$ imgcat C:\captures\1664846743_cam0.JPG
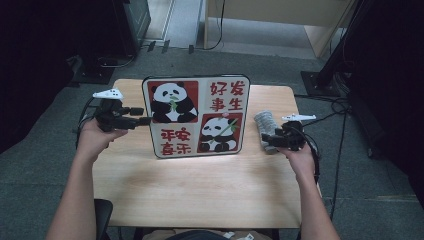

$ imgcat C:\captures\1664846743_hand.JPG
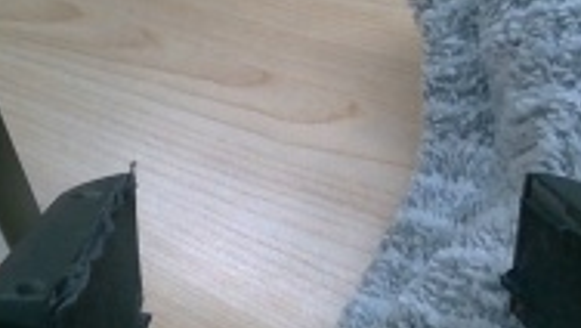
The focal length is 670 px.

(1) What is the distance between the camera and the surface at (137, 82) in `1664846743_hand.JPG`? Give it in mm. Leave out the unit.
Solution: 240
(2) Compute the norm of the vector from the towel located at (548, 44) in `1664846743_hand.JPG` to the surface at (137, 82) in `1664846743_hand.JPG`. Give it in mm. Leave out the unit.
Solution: 145
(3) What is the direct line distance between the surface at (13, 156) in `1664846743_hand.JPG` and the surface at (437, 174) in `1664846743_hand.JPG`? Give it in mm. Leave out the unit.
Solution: 109
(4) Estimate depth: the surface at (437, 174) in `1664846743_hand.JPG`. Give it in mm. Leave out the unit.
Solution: 183
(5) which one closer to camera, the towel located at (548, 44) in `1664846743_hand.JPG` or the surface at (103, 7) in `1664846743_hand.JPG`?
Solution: towel located at (548, 44) in `1664846743_hand.JPG`
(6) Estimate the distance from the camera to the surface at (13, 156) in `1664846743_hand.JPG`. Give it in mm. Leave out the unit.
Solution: 162
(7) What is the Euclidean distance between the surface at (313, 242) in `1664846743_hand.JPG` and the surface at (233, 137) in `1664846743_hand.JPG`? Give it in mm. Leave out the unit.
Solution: 47
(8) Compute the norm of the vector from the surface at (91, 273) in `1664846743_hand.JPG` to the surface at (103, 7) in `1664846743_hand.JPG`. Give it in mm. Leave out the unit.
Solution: 203
